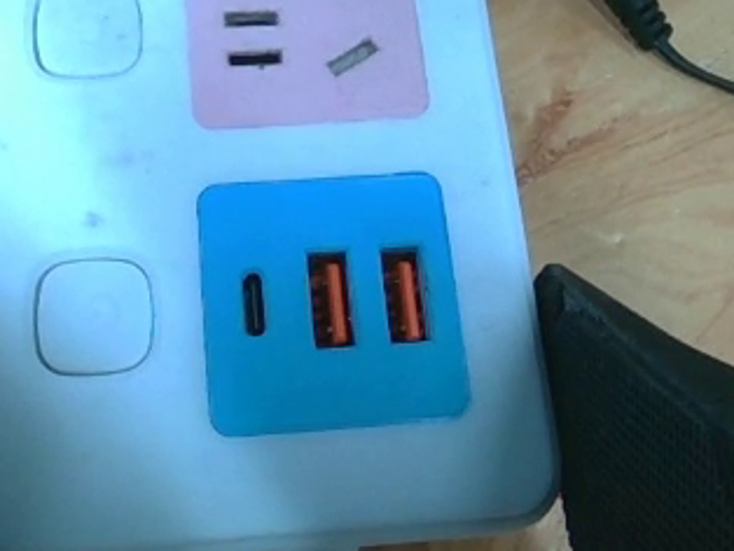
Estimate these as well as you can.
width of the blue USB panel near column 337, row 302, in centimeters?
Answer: It measures about 3.3 cm.
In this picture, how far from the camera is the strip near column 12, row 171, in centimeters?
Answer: The strip near column 12, row 171 sits about 13.7 cm away.
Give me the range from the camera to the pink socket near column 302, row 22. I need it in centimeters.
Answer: Depth: 14.6 cm.
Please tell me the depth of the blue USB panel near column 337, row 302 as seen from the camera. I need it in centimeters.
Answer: The depth is 13.3 cm.
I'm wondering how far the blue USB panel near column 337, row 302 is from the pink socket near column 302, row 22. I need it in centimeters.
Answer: About 4.1 cm.
